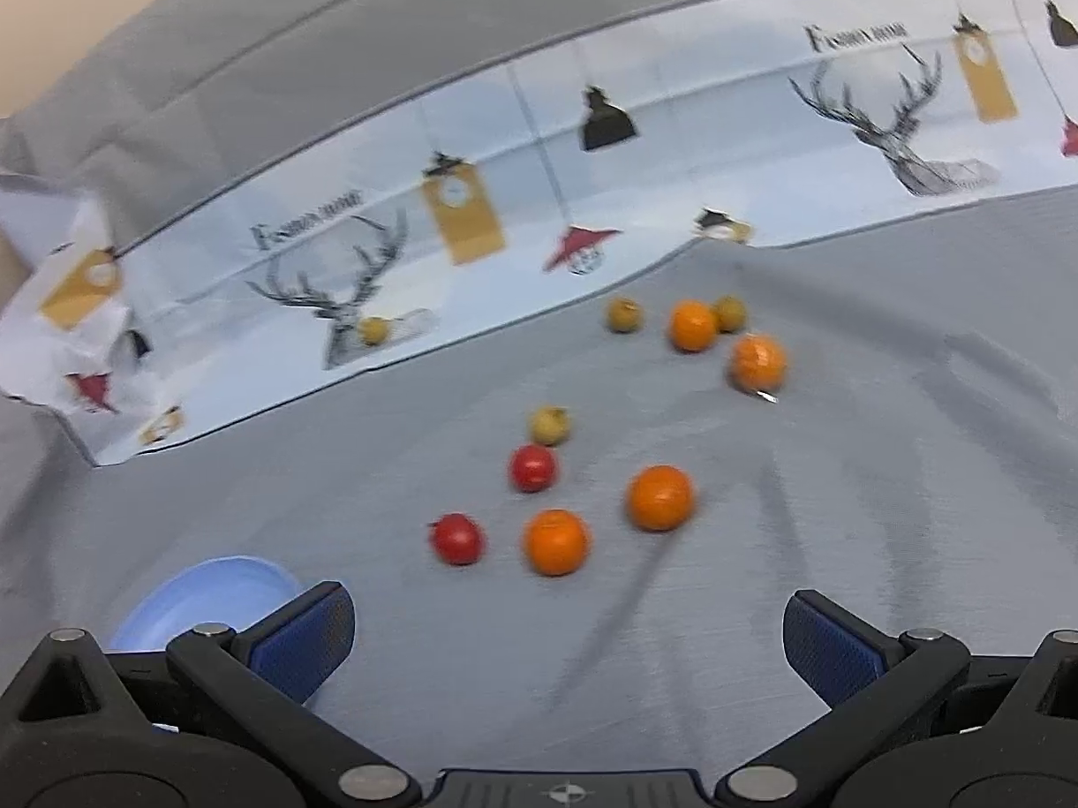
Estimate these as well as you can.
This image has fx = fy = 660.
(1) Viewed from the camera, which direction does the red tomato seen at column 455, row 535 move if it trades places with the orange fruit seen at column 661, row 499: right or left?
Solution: right
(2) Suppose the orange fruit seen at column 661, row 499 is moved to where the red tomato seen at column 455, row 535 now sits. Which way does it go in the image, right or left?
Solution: left
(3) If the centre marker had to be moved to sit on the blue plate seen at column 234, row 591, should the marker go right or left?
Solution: left
